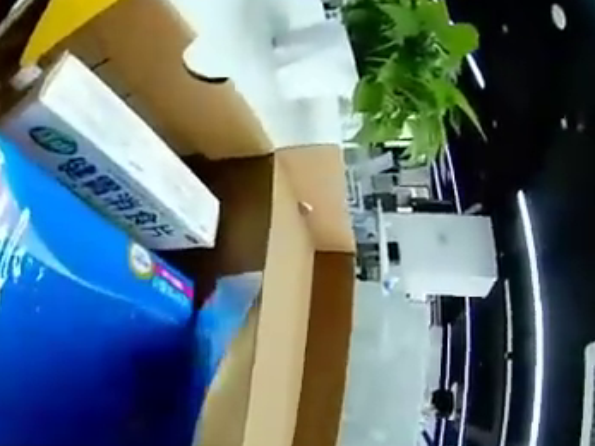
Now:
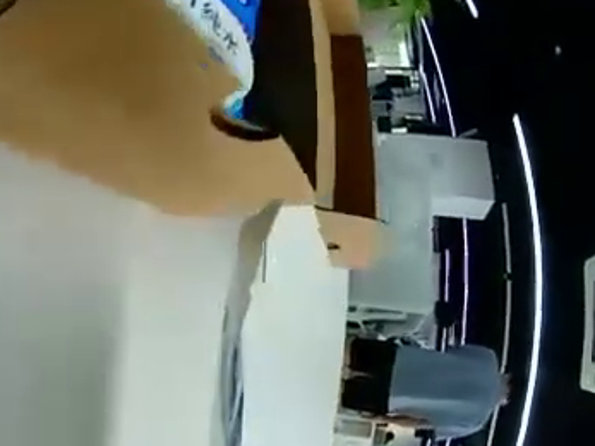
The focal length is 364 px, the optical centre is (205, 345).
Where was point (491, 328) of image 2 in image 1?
[491, 409]
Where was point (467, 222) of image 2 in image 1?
[469, 299]
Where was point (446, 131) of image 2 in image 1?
[451, 207]
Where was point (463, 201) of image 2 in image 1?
[466, 279]
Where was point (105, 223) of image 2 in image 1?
out of view
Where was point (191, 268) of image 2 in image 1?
out of view
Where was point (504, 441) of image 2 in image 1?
out of view
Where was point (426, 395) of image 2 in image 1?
out of view
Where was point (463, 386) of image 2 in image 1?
out of view
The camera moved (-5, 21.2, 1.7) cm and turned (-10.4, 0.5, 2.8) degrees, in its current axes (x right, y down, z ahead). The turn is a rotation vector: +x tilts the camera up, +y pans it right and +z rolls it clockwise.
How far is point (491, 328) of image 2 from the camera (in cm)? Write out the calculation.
In image 1: (491, 409)
Lens distortion: too large to triangulate
Depth: about 383.3 cm
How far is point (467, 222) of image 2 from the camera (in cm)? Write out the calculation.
In image 1: (469, 299)
Lens distortion: too large to triangulate
Depth: about 408.5 cm
